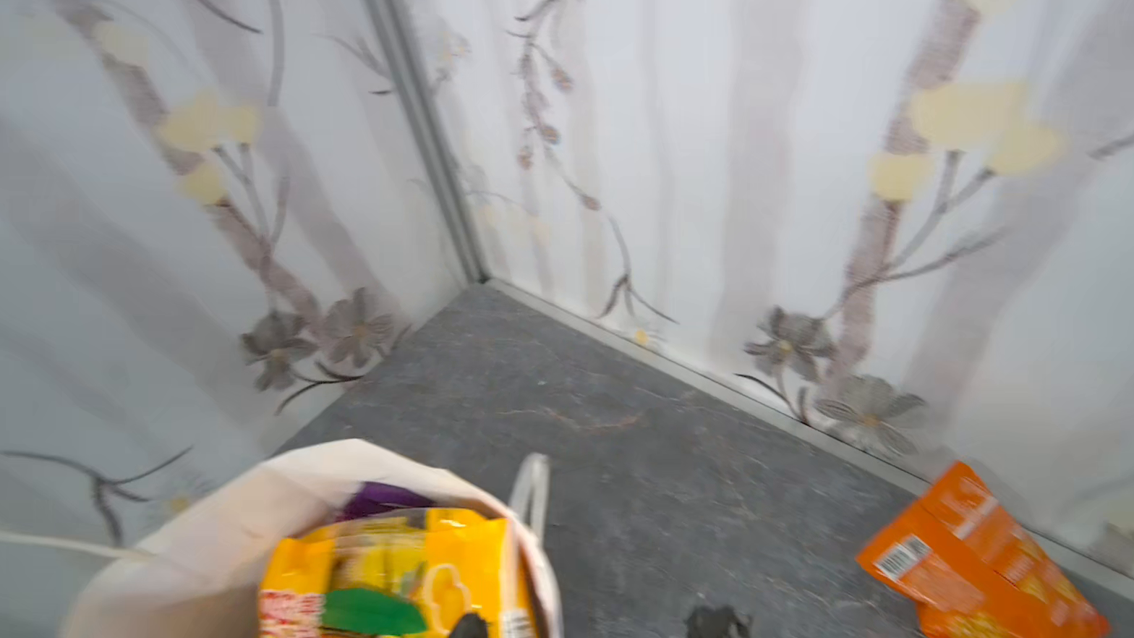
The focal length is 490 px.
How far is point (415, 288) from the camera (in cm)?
73.0
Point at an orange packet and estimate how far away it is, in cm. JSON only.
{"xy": [1006, 615], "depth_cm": 37.9}
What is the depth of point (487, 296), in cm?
76.5
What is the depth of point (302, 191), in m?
0.56
